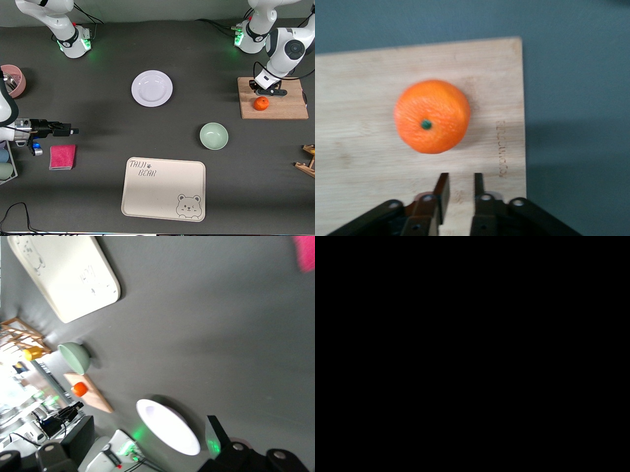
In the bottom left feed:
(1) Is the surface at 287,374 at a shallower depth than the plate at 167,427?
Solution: yes
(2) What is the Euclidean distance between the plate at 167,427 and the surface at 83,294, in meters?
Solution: 0.451 m
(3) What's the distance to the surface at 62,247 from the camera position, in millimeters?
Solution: 409 mm
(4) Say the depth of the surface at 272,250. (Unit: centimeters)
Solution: 19.1 cm
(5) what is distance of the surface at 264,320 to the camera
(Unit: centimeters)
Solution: 23.4 cm
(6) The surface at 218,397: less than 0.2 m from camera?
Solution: no
